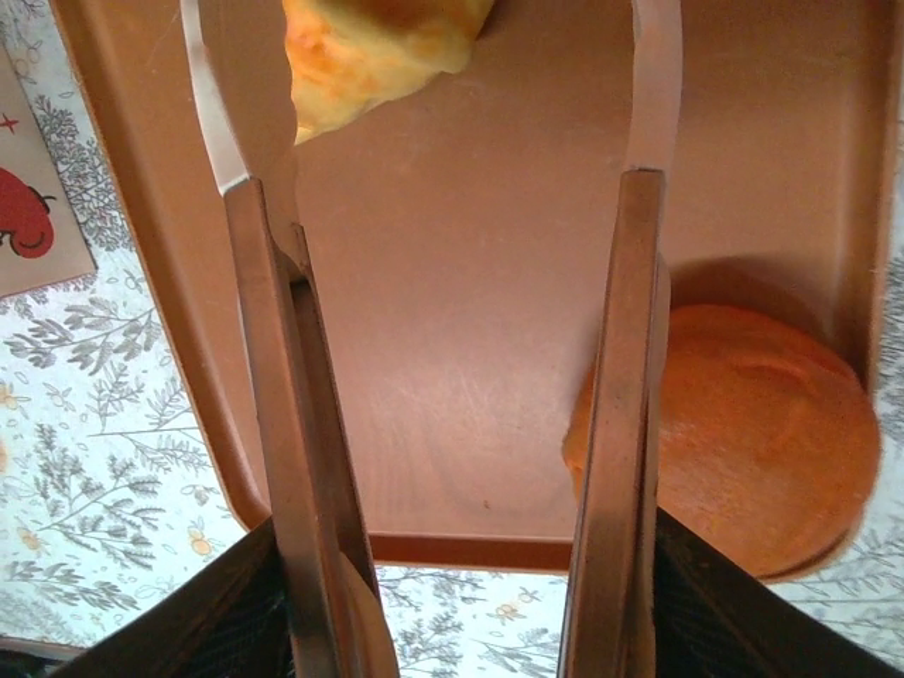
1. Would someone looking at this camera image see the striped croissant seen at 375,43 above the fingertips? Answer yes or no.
yes
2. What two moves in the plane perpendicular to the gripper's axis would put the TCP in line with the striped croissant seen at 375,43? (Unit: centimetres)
left: 2.4 cm; up: 7.8 cm
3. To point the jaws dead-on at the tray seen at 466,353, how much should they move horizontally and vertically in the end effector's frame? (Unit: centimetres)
right: 0.3 cm; down: 3.0 cm
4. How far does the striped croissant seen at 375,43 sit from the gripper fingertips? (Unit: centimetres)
12.7 cm
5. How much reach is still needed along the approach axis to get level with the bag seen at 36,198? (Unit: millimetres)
165 mm
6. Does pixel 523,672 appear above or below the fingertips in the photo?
below
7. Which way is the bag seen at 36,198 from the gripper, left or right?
left
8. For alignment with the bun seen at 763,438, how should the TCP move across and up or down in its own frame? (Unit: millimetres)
right: 84 mm; down: 20 mm
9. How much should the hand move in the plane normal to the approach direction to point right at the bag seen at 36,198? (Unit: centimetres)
left: 18.3 cm; up: 2.2 cm
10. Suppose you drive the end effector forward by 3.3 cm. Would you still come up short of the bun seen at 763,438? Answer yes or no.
yes
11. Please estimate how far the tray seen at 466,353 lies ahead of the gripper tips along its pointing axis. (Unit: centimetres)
12.2 cm
